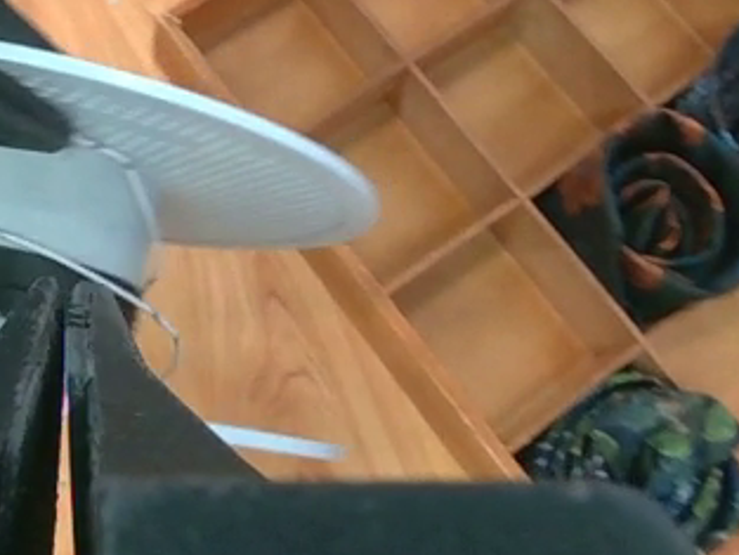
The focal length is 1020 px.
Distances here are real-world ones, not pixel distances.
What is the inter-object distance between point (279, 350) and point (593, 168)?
168 millimetres

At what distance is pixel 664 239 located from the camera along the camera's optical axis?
53.0 cm

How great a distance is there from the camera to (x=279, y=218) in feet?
0.905

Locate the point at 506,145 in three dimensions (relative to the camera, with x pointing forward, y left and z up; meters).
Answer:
(0.562, -0.068, 0.070)

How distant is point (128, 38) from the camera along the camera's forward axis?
1.740 feet

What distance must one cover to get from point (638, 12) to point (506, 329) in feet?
0.656

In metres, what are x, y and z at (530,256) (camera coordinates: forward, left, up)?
(0.534, -0.075, 0.012)

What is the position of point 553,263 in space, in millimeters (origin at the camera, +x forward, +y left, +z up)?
(521, -83, 8)

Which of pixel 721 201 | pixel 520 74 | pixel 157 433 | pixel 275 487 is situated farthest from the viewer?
pixel 520 74

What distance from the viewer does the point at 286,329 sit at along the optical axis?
1.691 ft

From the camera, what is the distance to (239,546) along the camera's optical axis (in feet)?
0.109

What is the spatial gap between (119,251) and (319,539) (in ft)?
0.750

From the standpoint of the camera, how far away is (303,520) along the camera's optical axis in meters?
0.034

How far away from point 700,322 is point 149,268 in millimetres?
363

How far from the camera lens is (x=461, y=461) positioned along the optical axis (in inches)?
20.28

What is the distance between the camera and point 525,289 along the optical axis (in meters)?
0.545

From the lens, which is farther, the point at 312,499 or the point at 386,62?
the point at 386,62

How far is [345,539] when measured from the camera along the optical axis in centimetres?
3.4

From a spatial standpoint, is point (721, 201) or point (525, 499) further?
point (721, 201)

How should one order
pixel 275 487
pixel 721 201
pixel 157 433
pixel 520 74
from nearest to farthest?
pixel 275 487 → pixel 157 433 → pixel 721 201 → pixel 520 74

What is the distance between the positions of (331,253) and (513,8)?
6.85 inches

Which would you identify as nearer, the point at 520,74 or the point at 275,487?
the point at 275,487

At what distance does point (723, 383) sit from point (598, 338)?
6.9cm
